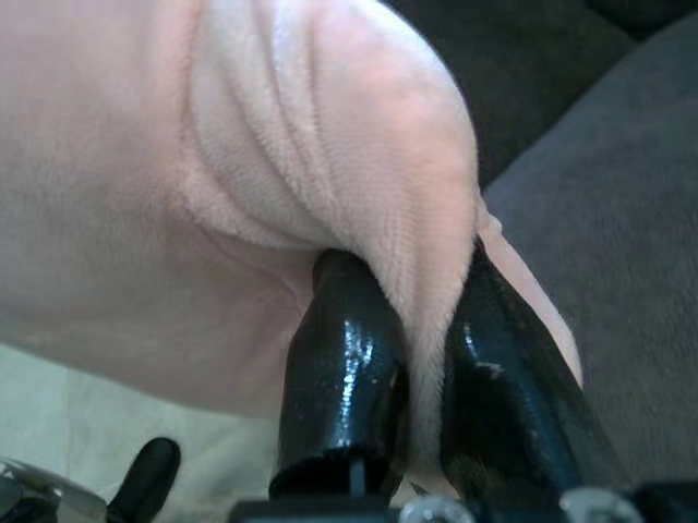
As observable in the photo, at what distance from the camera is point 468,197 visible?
2.46 inches

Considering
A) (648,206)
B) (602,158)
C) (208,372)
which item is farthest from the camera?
(602,158)

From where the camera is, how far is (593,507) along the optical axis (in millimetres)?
53

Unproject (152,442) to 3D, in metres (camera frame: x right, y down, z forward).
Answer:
(-0.327, 0.311, 0.700)

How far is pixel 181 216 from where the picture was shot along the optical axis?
81 millimetres

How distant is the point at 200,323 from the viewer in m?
0.110

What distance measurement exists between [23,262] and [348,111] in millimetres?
77

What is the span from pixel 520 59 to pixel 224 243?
1.487ft

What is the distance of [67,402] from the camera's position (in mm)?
752

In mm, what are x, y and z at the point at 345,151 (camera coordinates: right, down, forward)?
(-1, -15, 65)

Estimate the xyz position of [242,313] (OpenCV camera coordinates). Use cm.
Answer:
(-2.7, 1.5, 10.7)

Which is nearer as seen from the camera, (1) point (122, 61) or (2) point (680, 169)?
(1) point (122, 61)

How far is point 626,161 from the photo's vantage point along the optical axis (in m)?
0.298

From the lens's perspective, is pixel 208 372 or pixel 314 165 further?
pixel 208 372

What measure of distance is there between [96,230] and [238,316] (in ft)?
0.122

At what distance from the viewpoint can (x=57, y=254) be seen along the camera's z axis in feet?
0.295

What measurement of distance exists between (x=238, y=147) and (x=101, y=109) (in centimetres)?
2.8

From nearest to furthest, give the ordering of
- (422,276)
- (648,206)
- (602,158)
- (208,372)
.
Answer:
1. (422,276)
2. (208,372)
3. (648,206)
4. (602,158)

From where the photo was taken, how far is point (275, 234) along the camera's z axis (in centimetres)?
7.8

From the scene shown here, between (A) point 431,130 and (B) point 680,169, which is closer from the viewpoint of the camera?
(A) point 431,130

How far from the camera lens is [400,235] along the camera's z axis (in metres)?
0.062

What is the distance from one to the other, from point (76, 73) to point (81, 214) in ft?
0.084

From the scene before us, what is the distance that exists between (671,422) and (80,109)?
0.236 m
